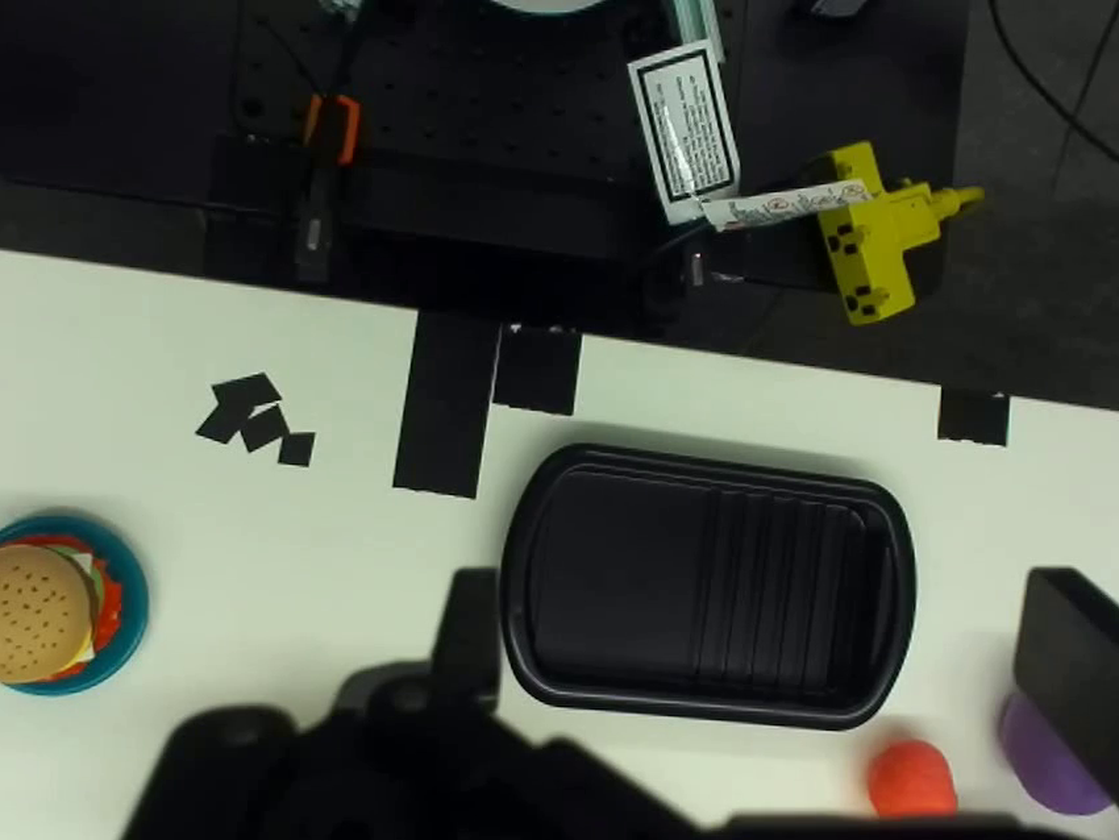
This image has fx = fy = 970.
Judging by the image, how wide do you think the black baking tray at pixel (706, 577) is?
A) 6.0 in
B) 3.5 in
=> A
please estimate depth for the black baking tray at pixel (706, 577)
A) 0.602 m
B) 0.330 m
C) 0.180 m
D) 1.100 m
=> A
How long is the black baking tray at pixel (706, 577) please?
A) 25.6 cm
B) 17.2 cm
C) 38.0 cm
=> A
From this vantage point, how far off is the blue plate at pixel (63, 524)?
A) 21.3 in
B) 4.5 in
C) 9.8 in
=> A
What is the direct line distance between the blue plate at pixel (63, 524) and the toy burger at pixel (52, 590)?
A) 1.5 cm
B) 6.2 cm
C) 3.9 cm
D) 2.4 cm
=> B
